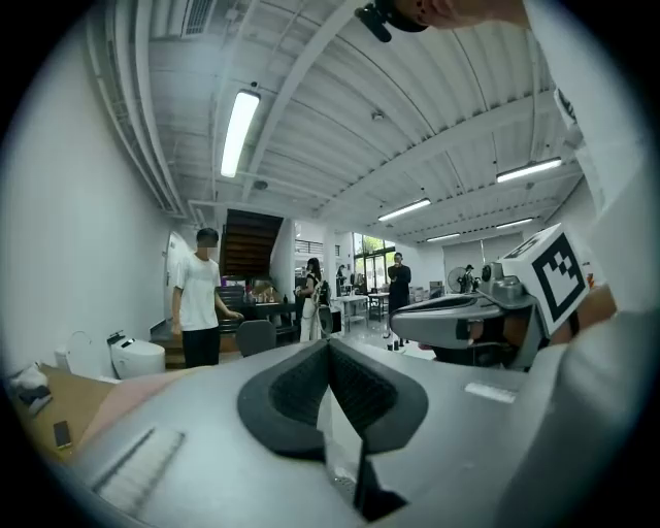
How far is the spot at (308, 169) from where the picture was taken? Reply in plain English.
The spot at (308, 169) is at a depth of 2.14m.
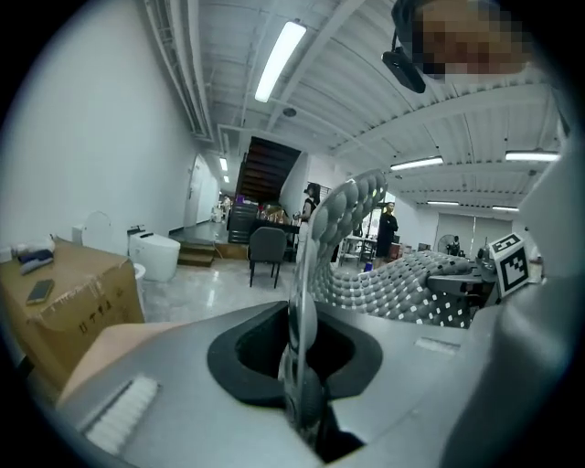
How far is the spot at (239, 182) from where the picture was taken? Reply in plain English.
The spot at (239, 182) is at a depth of 3.84m.
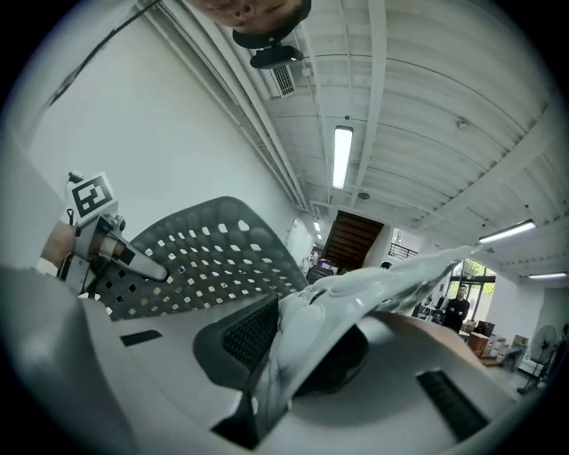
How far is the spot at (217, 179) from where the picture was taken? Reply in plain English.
The spot at (217, 179) is at a depth of 1.61m.
